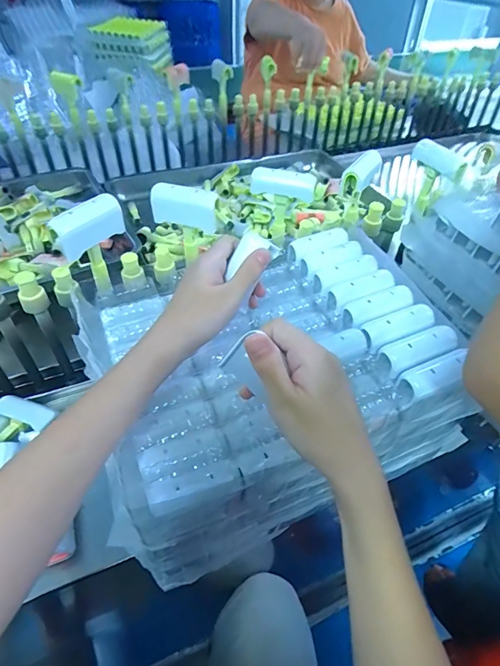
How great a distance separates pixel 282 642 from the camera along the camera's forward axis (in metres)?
0.547

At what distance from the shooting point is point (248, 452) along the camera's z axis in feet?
1.108

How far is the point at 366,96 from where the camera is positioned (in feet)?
3.622

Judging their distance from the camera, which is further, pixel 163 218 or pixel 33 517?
pixel 163 218

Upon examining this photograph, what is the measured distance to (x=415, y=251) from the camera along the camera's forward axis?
0.528 metres

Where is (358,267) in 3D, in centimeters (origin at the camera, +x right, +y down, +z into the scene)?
(12.4, -7.5, 45.3)

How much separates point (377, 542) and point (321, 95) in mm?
1094

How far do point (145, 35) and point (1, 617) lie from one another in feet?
7.276

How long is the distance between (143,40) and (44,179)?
4.821 ft

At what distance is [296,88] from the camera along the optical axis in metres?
1.001

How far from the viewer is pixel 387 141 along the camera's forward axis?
124.8 cm

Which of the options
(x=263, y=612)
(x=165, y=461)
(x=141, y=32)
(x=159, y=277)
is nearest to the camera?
(x=165, y=461)

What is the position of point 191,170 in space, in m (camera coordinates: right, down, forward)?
(-0.143, -0.400, 0.980)

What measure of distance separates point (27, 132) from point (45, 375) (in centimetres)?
72.5

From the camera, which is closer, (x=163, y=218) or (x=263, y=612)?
(x=163, y=218)

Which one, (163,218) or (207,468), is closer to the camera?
(207,468)

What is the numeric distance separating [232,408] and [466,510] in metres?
1.224

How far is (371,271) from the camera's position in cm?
44.8

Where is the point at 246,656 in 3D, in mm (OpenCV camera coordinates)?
(-5, 435, 537)

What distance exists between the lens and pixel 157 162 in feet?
3.244

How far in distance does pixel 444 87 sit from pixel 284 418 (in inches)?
51.37

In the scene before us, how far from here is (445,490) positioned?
117.3cm

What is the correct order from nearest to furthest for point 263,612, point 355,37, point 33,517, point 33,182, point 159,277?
point 33,517, point 159,277, point 263,612, point 33,182, point 355,37
